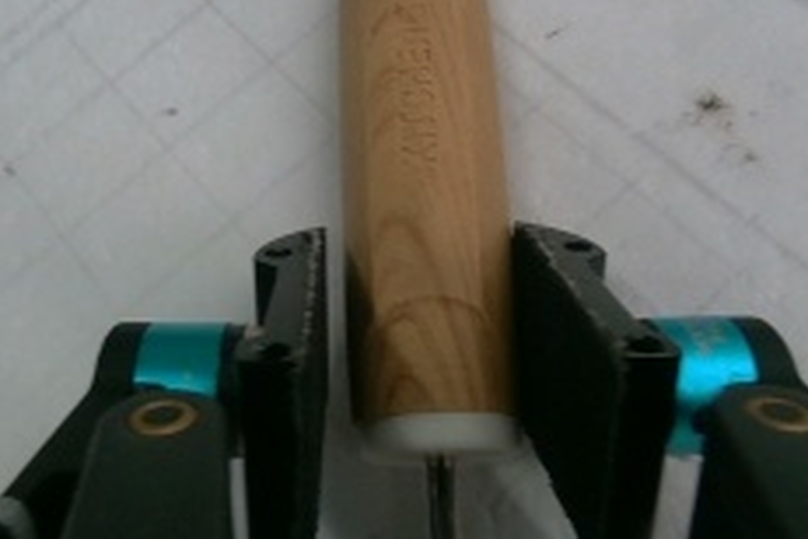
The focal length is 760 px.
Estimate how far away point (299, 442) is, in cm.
7.1
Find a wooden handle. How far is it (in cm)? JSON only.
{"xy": [421, 134], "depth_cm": 10.4}
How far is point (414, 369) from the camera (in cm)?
9.0
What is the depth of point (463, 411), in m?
0.08
